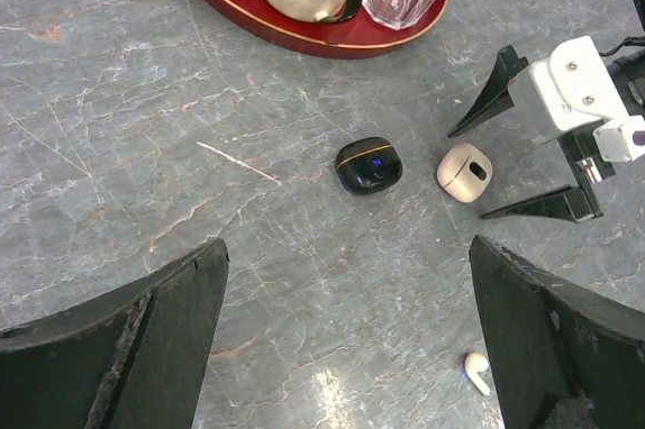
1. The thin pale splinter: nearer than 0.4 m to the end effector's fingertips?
yes
